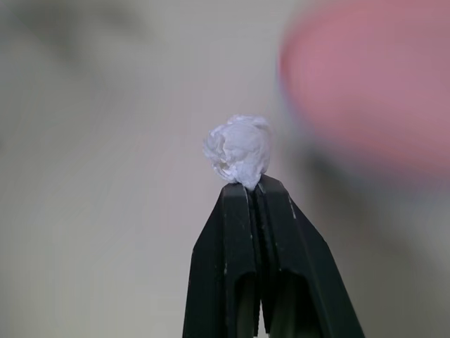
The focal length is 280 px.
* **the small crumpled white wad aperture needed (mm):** 23
